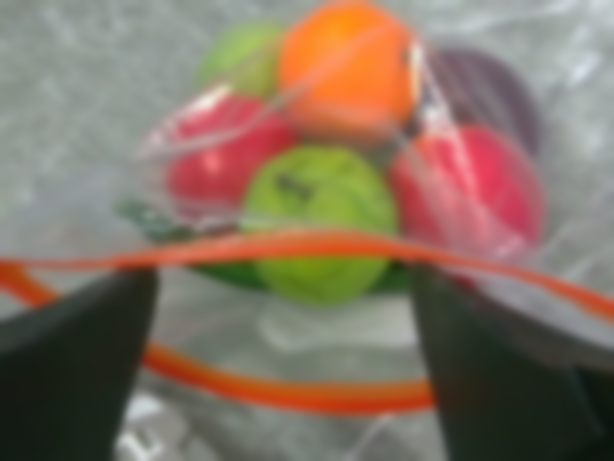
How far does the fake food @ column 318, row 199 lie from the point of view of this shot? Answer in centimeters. 18.6
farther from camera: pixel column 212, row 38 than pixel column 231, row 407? yep
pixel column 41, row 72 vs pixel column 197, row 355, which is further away pixel column 41, row 72
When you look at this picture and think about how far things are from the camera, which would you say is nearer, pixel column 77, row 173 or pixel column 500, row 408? pixel column 500, row 408
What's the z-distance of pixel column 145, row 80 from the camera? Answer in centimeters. 36.0
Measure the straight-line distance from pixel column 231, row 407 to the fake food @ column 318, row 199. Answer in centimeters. 17.9
